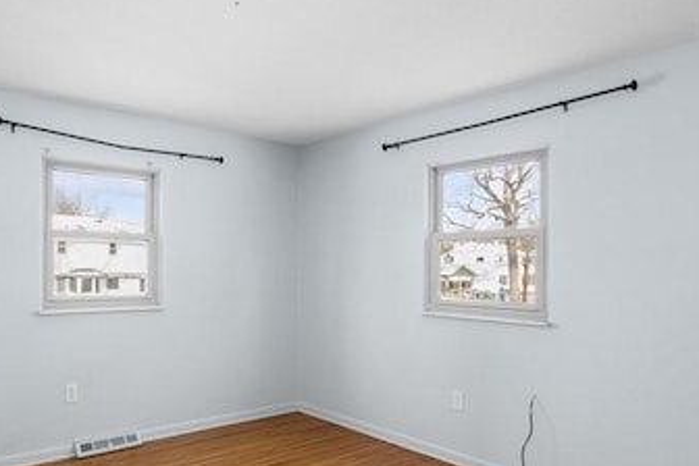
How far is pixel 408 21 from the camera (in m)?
2.64

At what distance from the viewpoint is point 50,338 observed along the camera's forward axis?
3.40m

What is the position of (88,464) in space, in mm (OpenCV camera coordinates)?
(-1703, 1511, 3276)

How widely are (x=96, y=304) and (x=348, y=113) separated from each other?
2.29 m

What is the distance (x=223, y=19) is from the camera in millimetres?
2507

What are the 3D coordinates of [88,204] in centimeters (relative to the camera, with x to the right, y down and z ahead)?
(-189, -20, 373)

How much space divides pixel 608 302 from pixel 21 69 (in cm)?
353

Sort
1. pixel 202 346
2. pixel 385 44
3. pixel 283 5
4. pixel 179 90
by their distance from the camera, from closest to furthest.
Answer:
pixel 283 5
pixel 385 44
pixel 179 90
pixel 202 346

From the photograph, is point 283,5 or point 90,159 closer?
point 283,5

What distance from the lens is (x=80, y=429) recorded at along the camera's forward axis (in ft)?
11.4

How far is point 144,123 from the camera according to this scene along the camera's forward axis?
3.99 metres

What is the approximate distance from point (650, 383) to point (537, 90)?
176 centimetres

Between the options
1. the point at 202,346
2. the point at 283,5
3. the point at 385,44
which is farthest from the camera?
the point at 202,346

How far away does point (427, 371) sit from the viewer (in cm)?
394

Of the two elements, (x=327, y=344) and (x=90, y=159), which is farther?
(x=327, y=344)

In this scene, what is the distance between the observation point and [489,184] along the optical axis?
382 cm

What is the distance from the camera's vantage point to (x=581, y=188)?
3332 mm

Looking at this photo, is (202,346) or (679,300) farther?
(202,346)

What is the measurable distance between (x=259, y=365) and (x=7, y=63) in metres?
2.96

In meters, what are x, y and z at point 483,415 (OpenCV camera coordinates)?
(0.83, 1.18, 3.61)

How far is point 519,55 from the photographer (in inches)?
122

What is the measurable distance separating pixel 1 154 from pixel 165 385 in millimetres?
2000

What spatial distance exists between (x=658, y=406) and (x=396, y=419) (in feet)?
5.67
